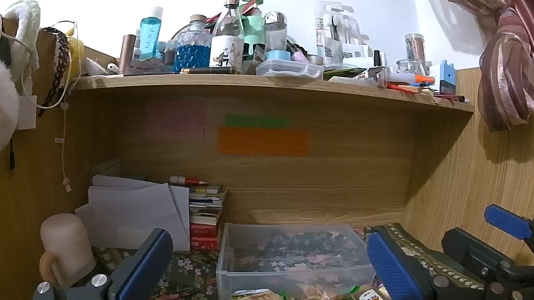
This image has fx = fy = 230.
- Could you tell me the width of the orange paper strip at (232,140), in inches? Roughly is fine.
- Roughly 2 in.
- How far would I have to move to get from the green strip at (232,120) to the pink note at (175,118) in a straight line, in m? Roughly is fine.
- Estimated: 0.13 m.
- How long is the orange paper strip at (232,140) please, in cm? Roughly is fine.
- Best guess, 21 cm.
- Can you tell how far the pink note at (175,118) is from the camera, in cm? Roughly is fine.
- It's roughly 49 cm from the lens.
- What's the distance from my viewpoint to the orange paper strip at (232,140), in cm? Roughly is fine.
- Somewhere near 52 cm.
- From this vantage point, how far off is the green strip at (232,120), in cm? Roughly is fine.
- Estimated at 51 cm.
